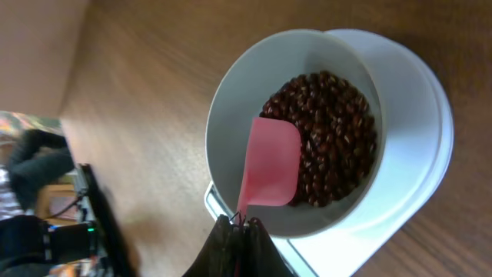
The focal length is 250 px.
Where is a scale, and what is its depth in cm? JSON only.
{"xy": [416, 165], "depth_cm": 13.9}
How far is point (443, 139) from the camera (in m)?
0.138
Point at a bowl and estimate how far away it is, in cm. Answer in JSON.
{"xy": [296, 52], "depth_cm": 16.0}
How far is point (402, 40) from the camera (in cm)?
18.3
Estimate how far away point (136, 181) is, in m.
0.429
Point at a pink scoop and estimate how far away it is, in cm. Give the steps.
Pixel: (269, 187)
Edges: (265, 205), (279, 120)
Size in the image = sqrt((279 - 265)**2 + (205 - 120)**2) = 86 px
True size ~ 4.2 cm
Distance = focal length * true size / size in the image = 250 * 4.2 / 86 = 12.2 cm
